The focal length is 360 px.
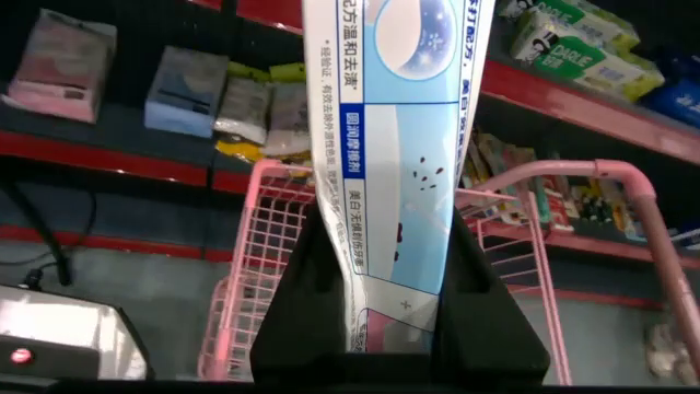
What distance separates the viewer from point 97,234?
91.7cm

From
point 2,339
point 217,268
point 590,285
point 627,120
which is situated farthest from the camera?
point 590,285

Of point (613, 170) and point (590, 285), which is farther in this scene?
point (590, 285)

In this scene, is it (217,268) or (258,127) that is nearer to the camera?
(258,127)

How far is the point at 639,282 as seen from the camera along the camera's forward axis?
1.560 m

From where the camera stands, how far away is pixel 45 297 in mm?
771

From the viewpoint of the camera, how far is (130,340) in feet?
2.559

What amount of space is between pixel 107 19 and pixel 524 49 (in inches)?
29.21

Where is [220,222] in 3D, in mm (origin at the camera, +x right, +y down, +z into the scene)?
(-374, 78, 1013)

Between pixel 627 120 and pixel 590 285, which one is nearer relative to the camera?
pixel 627 120

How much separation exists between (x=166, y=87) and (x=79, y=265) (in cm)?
64.5

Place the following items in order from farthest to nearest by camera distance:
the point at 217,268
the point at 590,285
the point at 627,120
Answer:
the point at 590,285
the point at 217,268
the point at 627,120

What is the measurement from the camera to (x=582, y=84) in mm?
465

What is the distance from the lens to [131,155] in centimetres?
61.3

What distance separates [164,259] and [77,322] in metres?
0.279

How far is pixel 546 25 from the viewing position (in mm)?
396

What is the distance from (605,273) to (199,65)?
5.572ft

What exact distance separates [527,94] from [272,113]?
16.76 inches

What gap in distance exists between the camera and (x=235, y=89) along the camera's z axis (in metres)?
0.687

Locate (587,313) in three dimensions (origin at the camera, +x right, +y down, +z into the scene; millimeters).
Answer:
(1039, 523, 1577)

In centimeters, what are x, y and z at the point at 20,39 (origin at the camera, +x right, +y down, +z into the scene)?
(-58.1, -27.1, 61.9)

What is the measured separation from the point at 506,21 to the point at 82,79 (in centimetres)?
66.1

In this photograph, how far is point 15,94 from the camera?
0.542m
